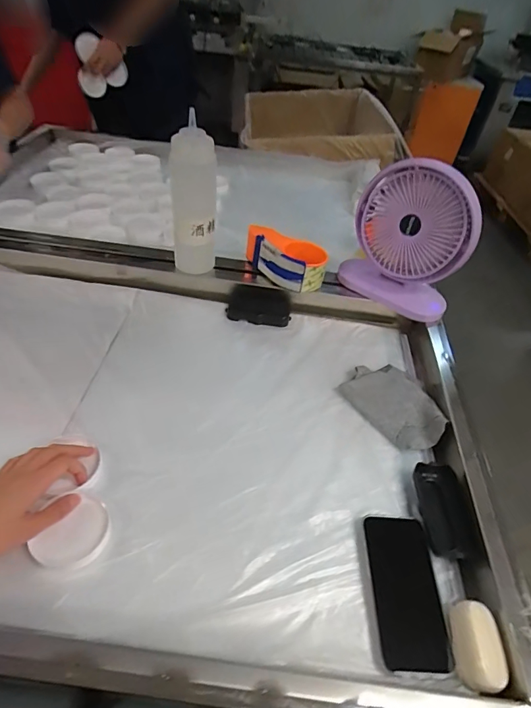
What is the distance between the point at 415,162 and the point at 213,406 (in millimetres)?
480

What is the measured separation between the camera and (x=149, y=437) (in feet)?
1.80

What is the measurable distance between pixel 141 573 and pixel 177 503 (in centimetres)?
8.0

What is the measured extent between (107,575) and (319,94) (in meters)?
1.98

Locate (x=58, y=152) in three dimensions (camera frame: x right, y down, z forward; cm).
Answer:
(-55.4, -54.0, 114.0)

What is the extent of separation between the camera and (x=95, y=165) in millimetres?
1055

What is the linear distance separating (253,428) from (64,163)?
3.010 ft

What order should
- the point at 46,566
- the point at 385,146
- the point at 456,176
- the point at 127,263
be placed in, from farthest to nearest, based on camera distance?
the point at 385,146 → the point at 127,263 → the point at 456,176 → the point at 46,566

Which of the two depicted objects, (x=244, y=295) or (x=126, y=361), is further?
(x=244, y=295)

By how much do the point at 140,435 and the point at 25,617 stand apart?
0.22 m

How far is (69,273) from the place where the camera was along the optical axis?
2.478 ft

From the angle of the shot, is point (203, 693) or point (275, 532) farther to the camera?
point (275, 532)

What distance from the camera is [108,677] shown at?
1.117 ft

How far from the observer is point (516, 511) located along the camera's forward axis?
1.00 meters

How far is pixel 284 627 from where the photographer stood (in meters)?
0.40

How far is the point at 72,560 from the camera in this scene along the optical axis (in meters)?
0.42

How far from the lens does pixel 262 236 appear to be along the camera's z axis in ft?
2.44

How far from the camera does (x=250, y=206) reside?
1078mm

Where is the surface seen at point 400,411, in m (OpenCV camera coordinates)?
(0.193, 0.082, 0.605)

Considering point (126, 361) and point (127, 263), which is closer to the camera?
point (126, 361)

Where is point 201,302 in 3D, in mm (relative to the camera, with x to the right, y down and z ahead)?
(-114, -91, 751)

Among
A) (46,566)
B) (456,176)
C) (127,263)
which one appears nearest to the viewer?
(46,566)

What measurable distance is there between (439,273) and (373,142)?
78.8cm
